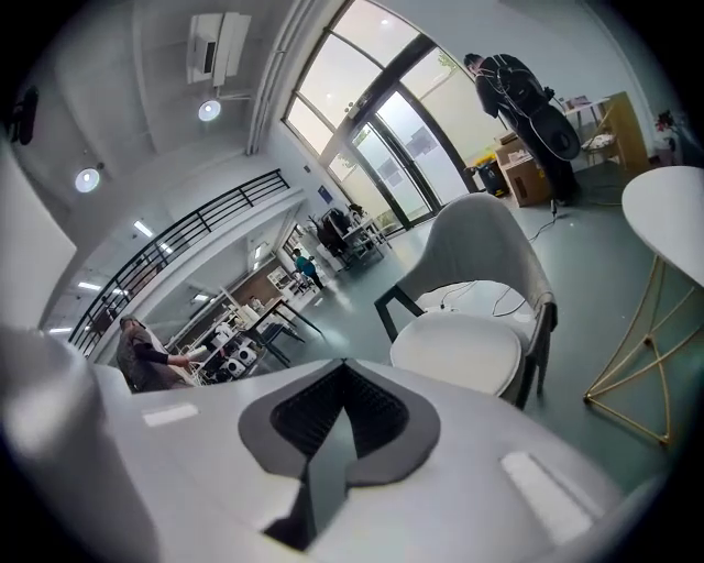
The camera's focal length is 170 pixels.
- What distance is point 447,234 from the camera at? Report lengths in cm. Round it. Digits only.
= 49
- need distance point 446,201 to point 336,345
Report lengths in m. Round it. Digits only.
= 3.14
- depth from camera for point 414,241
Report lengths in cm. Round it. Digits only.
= 280
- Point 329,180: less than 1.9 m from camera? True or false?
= false
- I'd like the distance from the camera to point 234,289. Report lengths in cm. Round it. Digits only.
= 566
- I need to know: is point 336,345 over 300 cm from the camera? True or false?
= false
